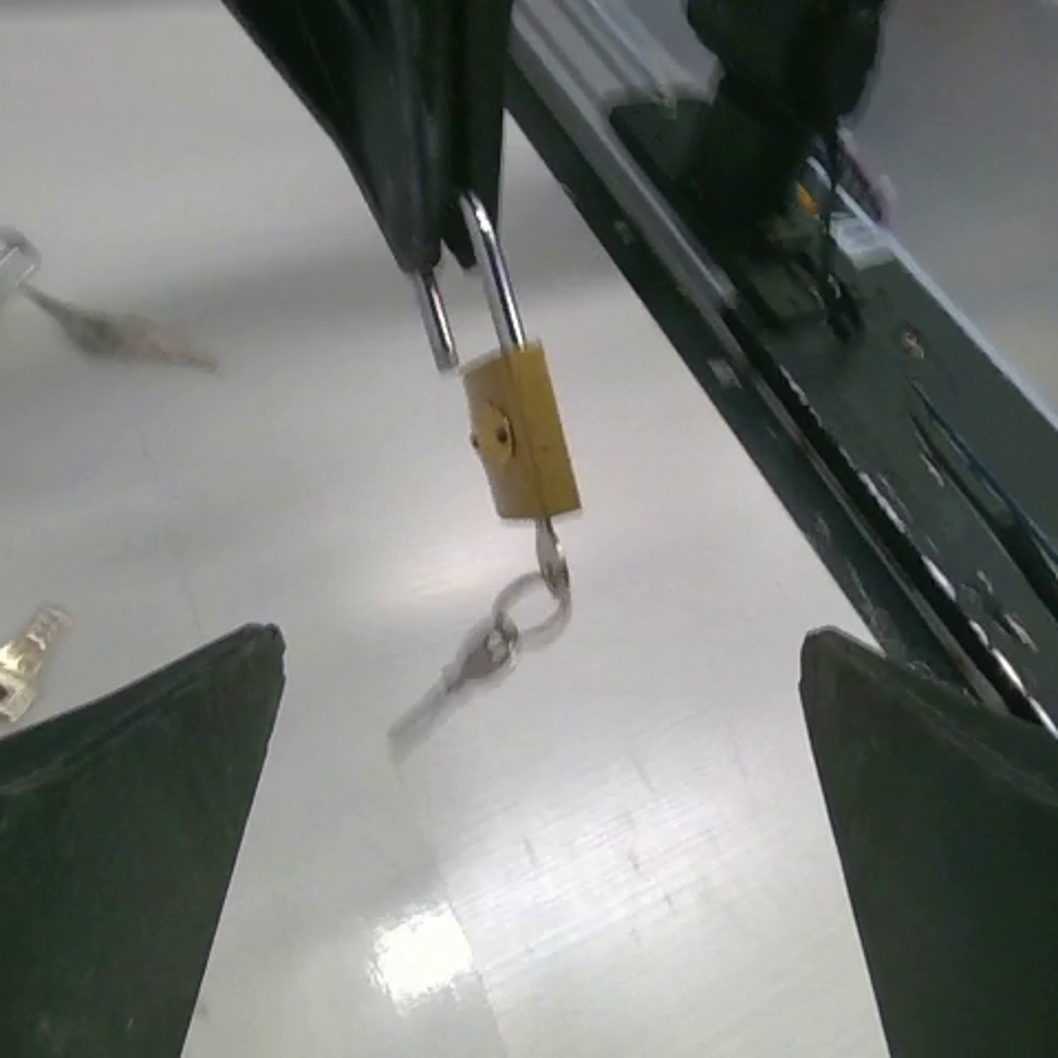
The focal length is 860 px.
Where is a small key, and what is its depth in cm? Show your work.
Location: (488, 655)
Endpoints: (393, 748), (514, 626)
Apparent span = sqrt((514 - 393)^2 + (748 - 626)^2) = 172 px
True span ≈ 6.0 cm
Depth = focal length * true span / apparent span = 860 * 6.0 / 172 = 30.0 cm
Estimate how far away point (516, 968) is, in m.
0.25
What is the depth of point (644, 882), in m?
0.27
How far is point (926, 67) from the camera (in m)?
0.56
